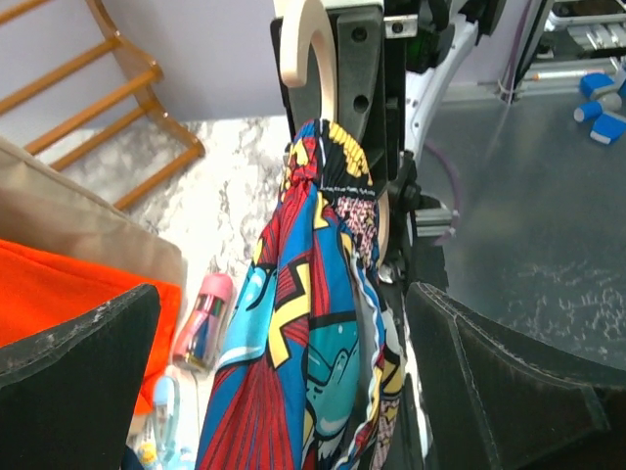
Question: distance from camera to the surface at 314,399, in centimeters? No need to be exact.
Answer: About 15 cm.

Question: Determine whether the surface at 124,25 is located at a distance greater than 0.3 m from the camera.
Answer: Yes.

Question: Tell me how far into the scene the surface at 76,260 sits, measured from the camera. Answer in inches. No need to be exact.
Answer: About 16 in.

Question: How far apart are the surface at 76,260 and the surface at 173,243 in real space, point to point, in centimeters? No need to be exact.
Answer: About 19 cm.

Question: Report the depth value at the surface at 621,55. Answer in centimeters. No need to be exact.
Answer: About 83 cm.

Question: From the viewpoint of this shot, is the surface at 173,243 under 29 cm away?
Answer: No.

